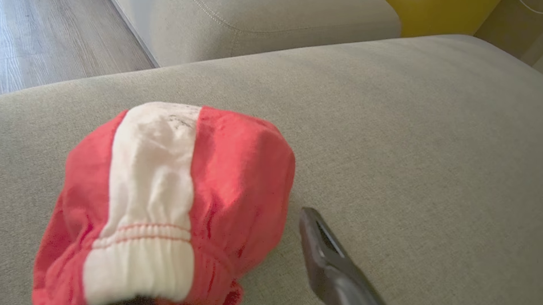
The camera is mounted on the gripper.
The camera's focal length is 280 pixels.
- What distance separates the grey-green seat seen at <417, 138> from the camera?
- 0.344 metres.
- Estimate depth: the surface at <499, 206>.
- 0.301 metres.
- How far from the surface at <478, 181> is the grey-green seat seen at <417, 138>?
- 0.074 metres.
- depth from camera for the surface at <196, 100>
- 0.307 metres.
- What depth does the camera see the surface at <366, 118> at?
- 0.347 metres.
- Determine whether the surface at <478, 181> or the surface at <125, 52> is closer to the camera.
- The surface at <478, 181>.
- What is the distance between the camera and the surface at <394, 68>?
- 0.458 metres.
